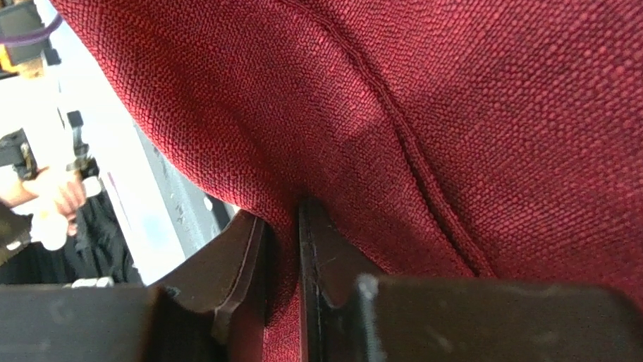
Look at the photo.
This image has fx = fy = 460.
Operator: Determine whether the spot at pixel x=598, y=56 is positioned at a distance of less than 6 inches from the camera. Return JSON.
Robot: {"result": true}
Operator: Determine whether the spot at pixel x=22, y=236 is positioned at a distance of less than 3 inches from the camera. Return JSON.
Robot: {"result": false}
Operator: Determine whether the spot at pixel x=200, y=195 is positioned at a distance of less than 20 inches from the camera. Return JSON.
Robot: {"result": true}
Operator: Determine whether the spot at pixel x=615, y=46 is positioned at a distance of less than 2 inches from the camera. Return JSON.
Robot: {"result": false}
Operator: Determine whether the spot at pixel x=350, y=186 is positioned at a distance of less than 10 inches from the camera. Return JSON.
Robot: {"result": true}
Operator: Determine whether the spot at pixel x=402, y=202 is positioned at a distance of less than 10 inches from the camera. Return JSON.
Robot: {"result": true}
